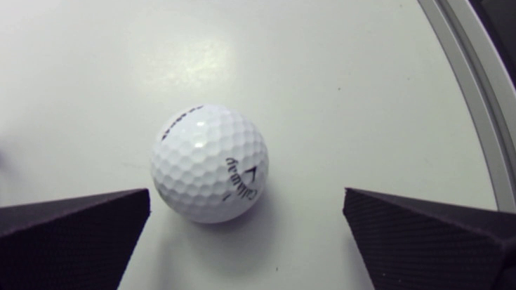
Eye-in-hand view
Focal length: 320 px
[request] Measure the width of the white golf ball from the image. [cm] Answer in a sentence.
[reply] I'd estimate 3.8 cm.
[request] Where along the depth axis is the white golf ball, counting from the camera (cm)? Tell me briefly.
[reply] 9.5 cm or so.
